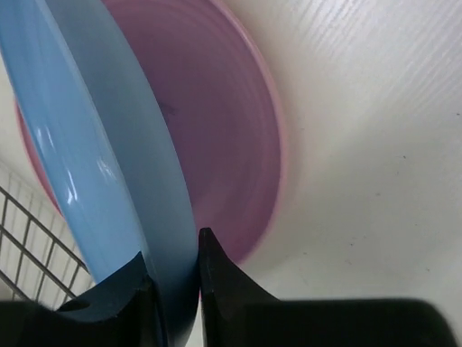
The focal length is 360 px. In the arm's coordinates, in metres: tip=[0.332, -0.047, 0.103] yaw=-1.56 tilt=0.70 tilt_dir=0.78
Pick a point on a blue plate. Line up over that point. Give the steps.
Blue plate: at (45, 0)
Spot straight below the gripper: (248, 183)
Error right in the picture: about -0.010 m
Error up in the picture: about 0.085 m
Picture right, in the arm's axes = (cos(yaw), sin(yaw)) = (cos(-1.56), sin(-1.56)) = (0.011, -1.000)
Picture up, in the arm's axes = (-sin(yaw), cos(yaw)) = (1.000, 0.011)
Move = error right * picture right + error up * picture up = -0.010 * (0.011, -1.000) + 0.085 * (1.000, 0.011) = (0.085, 0.011) m
Target = tip + move = (0.332, -0.047) + (0.085, 0.011) = (0.417, -0.036) m
Distance to move = sqrt(0.085^2 + 0.011^2) = 0.086 m
Already lined up (within 0.02 m)? 0.086 >= 0.02, so no
